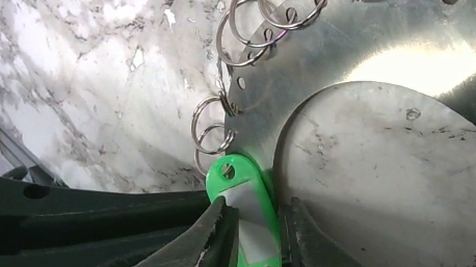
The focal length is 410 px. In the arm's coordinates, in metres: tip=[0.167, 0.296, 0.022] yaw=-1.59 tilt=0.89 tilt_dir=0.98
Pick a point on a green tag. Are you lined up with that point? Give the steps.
Green tag: at (233, 177)
Spot straight below the gripper: (263, 208)
Gap right in the picture ~ -0.012 m
Gap up in the picture ~ 0.010 m
Picture right, in the arm's axes = (cos(yaw), sin(yaw)) = (cos(-1.59), sin(-1.59)) = (-0.019, -1.000)
Picture up, in the arm's axes = (-sin(yaw), cos(yaw)) = (1.000, -0.019)
Move = gap right * picture right + gap up * picture up = -0.012 * (-0.019, -1.000) + 0.010 * (1.000, -0.019) = (0.010, 0.012) m
Target = tip + move = (0.167, 0.296) + (0.010, 0.012) = (0.177, 0.308) m
Distance to move = sqrt(0.010**2 + 0.012**2) = 0.016 m
Lined up (within 0.02 m)? 0.016 < 0.02, so yes
